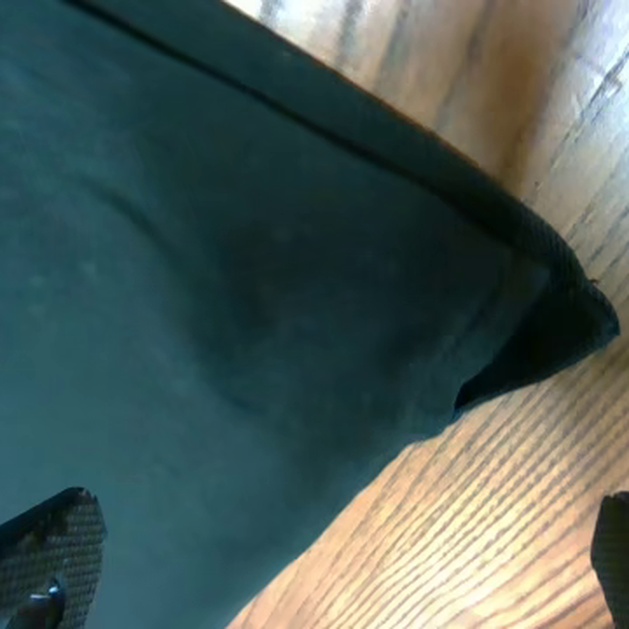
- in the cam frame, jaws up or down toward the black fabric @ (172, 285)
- up
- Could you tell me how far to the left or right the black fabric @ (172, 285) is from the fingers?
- left by 38 mm
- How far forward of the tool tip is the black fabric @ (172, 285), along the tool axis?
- 40 mm
